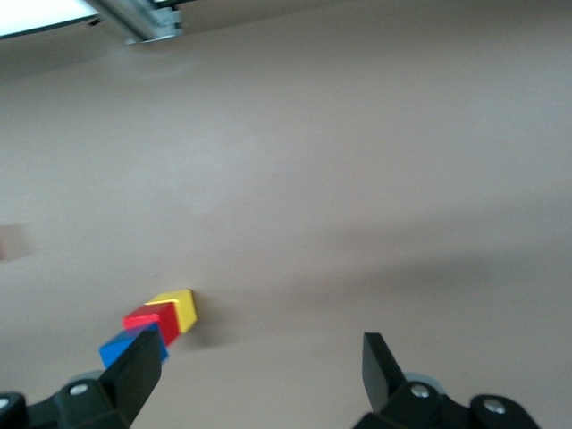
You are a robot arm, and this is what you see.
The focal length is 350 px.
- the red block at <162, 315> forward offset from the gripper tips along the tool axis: 0.265 m
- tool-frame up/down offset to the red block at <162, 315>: 0.097 m down
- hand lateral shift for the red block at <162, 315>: 0.146 m to the left
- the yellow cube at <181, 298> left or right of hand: left
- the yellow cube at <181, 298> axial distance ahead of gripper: 0.319 m
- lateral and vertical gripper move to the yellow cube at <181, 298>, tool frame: 0.137 m to the left, then 0.096 m down
